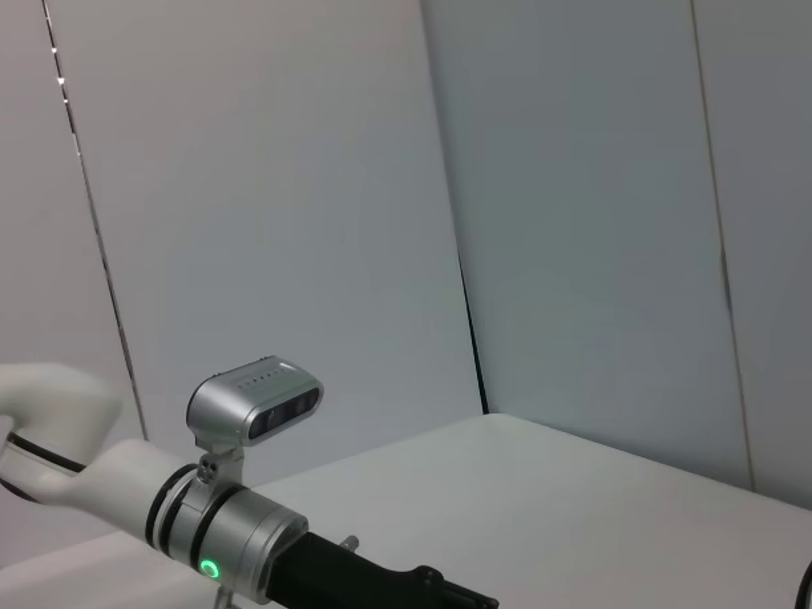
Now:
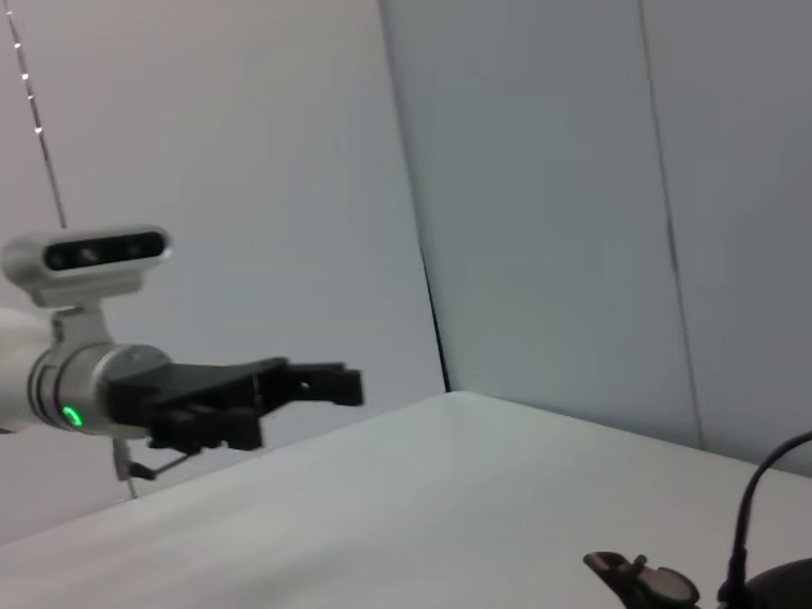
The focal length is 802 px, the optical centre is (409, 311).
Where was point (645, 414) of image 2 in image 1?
[692, 449]
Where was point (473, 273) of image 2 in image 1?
[514, 291]
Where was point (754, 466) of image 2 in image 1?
[810, 514]
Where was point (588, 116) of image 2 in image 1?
[639, 133]
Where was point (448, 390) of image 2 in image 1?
[486, 411]
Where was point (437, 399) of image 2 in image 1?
[475, 421]
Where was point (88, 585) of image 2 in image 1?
[105, 608]
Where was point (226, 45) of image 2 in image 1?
[266, 53]
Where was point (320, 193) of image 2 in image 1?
[358, 205]
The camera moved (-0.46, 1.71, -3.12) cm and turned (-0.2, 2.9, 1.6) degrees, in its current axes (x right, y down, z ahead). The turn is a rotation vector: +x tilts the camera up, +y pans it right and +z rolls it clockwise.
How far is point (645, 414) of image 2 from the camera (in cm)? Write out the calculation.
Match in image 1: (692, 449)
Lens distortion: small
Without the rotation = (692, 449) rotated by (0.2, -2.9, -1.6) degrees = (651, 437)
Disparity in y = 437 - 414 = 23 px
Pixels from centre = 437 - 311 = 126 px
Depth = (focal length * move down - pixels from centre * move ahead) / disparity = (802 * 1.71 - 126 * (-3.12)) / 23 = (1371.42 - (-393.12)) / 23 = 1764.54 / 23 = 76.7 cm
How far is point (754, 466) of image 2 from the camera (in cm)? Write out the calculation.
Match in image 1: (810, 514)
Lens distortion: small
Without the rotation = (810, 514) rotated by (0.2, -2.9, -1.6) degrees = (765, 496)
Disparity in y = 496 - 466 = 30 px
Pixels from centre = 496 - 311 = 185 px
Depth = (focal length * move down - pixels from centre * move ahead) / disparity = (802 * 1.71 - 185 * (-3.12)) / 30 = (1371.42 - (-577.2)) / 30 = 1948.62 / 30 = 65.0 cm
